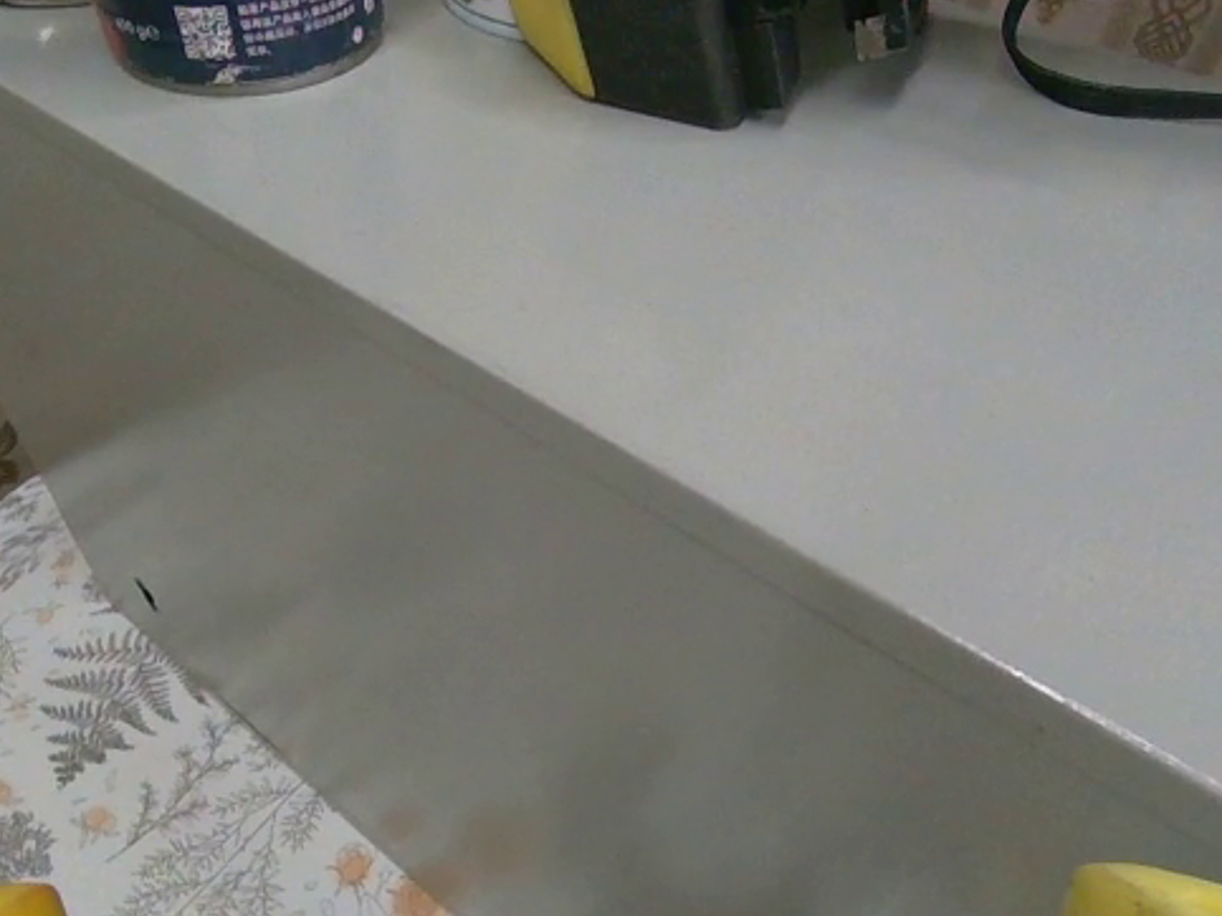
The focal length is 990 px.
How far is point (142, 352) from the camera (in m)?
0.288
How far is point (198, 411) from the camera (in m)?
0.286
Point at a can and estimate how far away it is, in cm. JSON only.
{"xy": [201, 24], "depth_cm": 22.9}
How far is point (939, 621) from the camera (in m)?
0.143
